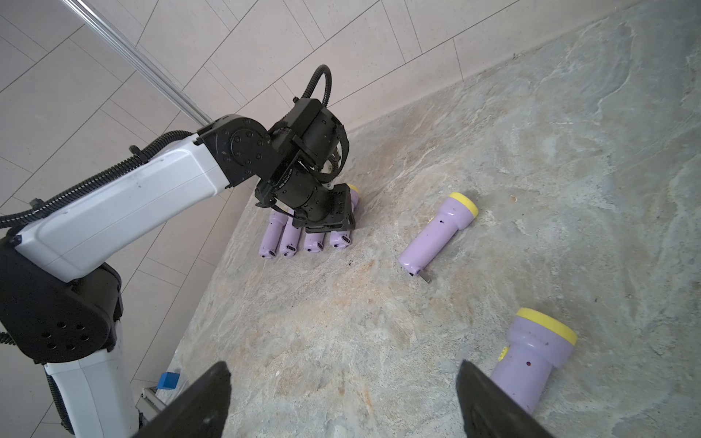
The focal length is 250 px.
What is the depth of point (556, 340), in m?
0.21
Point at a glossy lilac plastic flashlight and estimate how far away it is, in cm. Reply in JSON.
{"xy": [271, 230], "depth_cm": 60.0}
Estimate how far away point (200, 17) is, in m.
0.56
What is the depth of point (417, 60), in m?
0.53
